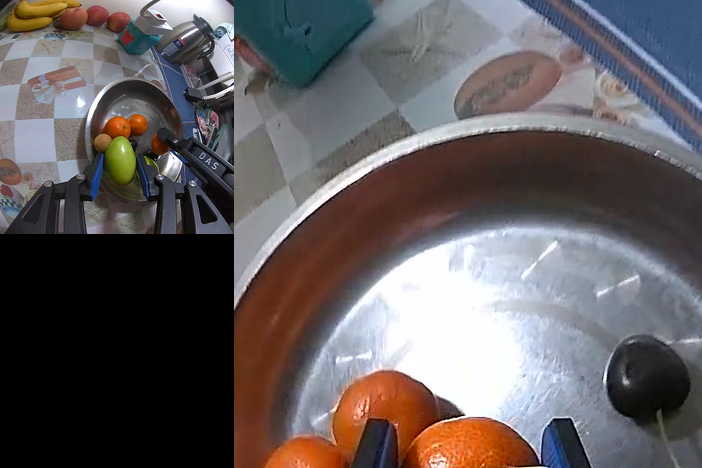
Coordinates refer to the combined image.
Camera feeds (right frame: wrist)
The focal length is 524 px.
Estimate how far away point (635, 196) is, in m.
0.169
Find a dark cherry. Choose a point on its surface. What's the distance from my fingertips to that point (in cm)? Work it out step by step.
Where the fingertips would meet: pixel (468, 444), depth ≈ 12.9 cm
Dark cherry: pixel (646, 374), depth ≈ 14.5 cm
Forward = object depth - fingertip depth = 14.5 - 12.9 = 1.6 cm
Right of the fingertips ≈ 5.2 cm
Down from the fingertips ≈ -1.5 cm
Total distance = √(forward² + right² + down²) = √(1.6² + 5.2² + (-1.5)²) = 5.6 cm
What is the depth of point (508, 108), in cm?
21.9
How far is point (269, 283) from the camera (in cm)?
19.6
